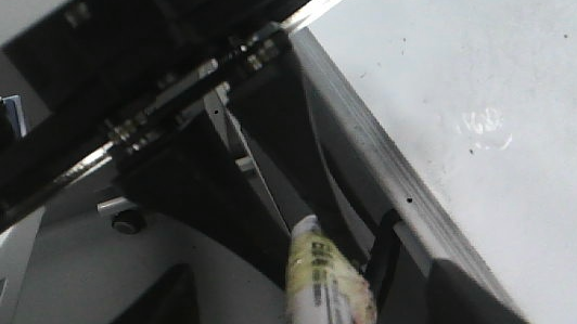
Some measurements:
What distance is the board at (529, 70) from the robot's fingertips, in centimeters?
18.4 cm

